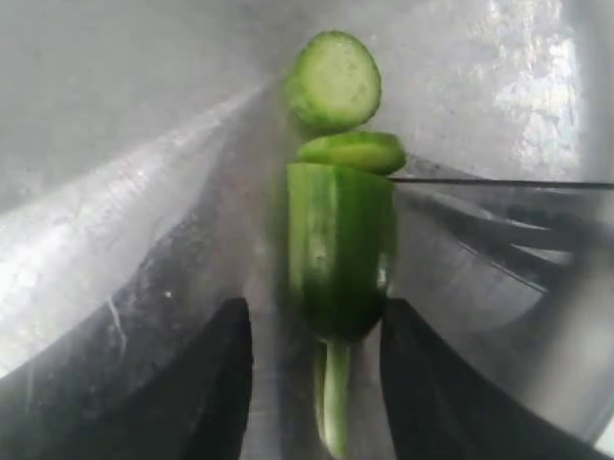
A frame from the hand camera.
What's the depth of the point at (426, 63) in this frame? approximately 14.9 cm
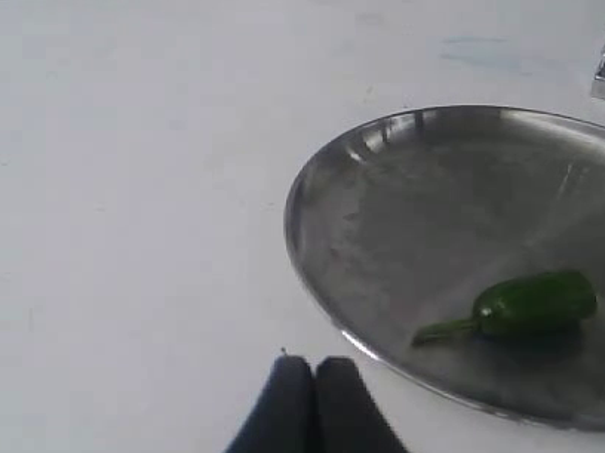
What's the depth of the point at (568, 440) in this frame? approximately 29.0 cm
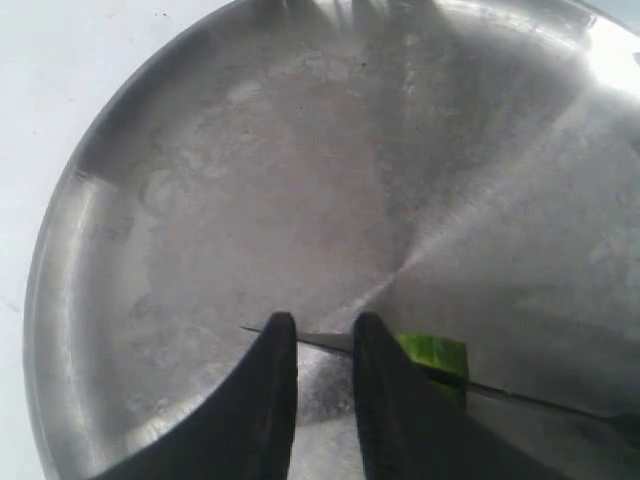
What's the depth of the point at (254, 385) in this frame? approximately 8.4 cm
